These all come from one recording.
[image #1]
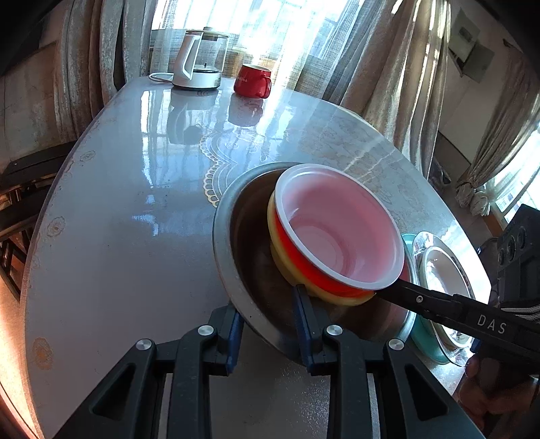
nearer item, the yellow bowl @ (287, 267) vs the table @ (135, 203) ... the yellow bowl
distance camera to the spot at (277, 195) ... 13.2 cm
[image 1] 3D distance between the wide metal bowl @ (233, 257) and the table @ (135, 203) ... 13.2 cm
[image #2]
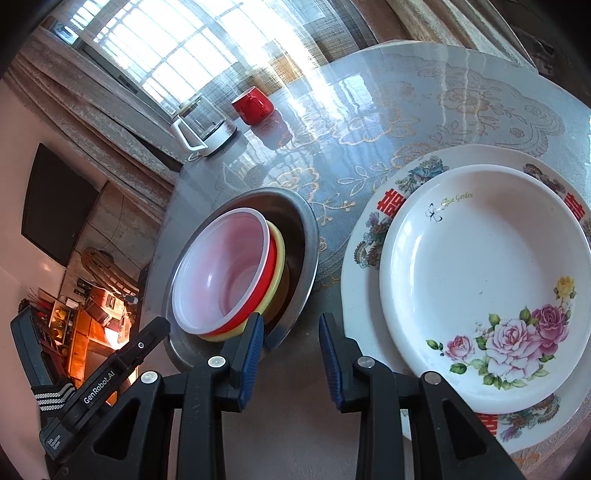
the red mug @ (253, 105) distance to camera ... 46.0 cm
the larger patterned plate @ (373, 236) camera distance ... 13.7 cm
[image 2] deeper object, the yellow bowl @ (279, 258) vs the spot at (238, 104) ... the spot at (238, 104)
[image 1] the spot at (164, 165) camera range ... 21.3 cm
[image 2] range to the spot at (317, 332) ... 16.6 cm
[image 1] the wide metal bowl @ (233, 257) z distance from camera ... 11.3 cm
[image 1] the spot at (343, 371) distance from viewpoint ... 5.4 cm
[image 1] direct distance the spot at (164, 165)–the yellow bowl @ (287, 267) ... 19.0 cm
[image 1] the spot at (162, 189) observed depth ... 19.1 cm
